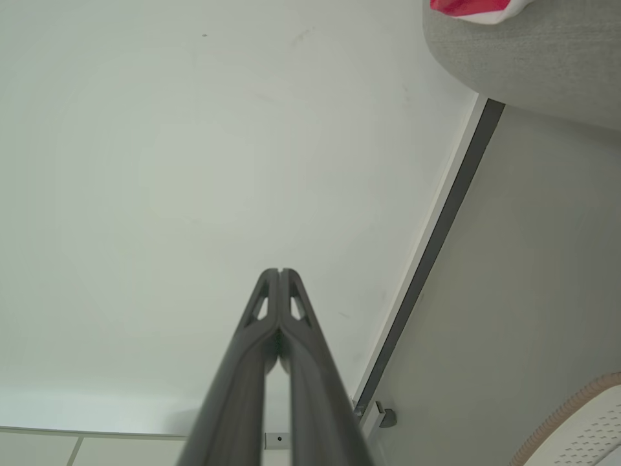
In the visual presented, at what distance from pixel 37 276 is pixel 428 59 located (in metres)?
0.97

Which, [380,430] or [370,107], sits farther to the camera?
[380,430]

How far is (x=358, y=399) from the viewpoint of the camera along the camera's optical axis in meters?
1.04

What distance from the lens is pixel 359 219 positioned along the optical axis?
74.5cm

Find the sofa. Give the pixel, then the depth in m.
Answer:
(569, 59), 0.215 m

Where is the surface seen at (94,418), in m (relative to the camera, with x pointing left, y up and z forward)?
(0.729, -0.623, 0.944)

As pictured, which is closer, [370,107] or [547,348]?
[547,348]

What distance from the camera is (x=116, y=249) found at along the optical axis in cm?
68.9

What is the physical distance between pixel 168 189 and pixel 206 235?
0.13 metres

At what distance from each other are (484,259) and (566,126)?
270 mm

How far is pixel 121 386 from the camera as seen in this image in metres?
0.89

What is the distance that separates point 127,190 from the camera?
24.91 inches

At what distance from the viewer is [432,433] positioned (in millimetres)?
749

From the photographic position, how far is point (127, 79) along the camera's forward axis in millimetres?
544

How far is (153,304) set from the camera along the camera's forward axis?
77.5 cm

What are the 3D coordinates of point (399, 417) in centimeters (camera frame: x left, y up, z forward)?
(-25.8, -53.6, 89.5)

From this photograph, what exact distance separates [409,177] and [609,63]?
0.52 m

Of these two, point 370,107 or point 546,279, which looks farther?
point 370,107

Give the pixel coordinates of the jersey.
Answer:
(475, 7)
